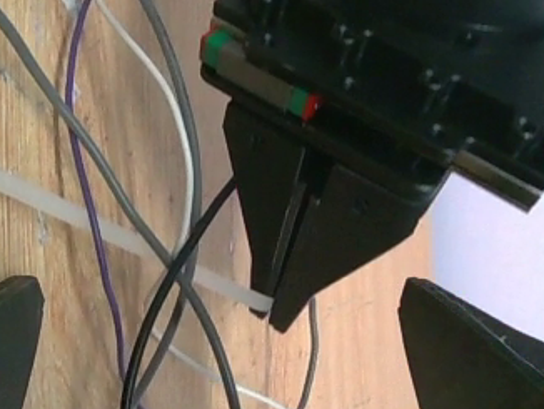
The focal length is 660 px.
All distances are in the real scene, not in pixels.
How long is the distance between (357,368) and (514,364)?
0.294 meters

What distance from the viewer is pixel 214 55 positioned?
0.488 ft

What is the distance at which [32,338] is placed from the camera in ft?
0.454

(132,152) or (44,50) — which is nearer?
(44,50)

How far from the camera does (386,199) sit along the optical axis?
14.7 centimetres

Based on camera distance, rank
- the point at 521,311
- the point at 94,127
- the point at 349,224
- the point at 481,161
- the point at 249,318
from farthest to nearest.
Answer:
the point at 521,311
the point at 249,318
the point at 94,127
the point at 349,224
the point at 481,161

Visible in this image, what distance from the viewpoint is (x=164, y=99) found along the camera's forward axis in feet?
0.710

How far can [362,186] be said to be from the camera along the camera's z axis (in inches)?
5.82

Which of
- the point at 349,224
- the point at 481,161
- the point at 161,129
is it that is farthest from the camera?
the point at 161,129

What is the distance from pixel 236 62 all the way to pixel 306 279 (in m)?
0.065

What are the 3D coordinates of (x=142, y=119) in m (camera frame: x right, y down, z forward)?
(-0.041, -0.027, 0.205)

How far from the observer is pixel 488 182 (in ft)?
0.446

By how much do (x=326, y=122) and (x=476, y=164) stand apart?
0.033 meters

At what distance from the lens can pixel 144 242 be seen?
20.1 cm

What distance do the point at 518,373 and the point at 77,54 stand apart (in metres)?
0.139

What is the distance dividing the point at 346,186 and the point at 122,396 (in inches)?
3.54

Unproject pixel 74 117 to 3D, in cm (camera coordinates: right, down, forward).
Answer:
(-5.1, -2.2, 16.7)

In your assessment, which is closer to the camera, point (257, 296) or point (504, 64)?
point (504, 64)

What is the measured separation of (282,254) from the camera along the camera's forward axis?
0.595 feet

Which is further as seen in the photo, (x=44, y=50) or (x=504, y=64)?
(x=44, y=50)

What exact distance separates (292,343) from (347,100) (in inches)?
7.21

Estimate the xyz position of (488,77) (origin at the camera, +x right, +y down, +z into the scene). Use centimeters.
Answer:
(4.4, -2.6, 13.6)

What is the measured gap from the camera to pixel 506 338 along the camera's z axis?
0.107m
